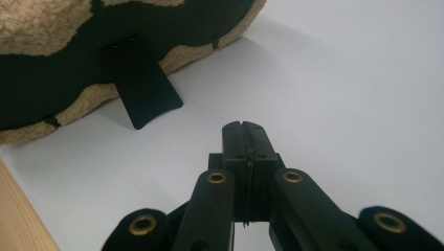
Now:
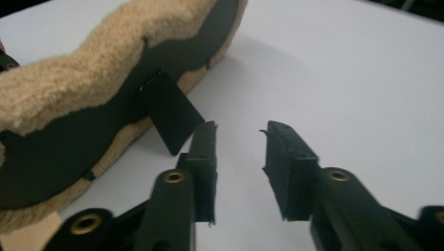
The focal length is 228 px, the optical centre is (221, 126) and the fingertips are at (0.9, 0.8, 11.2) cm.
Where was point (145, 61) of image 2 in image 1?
[106, 21]
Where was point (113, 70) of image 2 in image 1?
[48, 21]
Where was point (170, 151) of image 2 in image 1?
[133, 125]
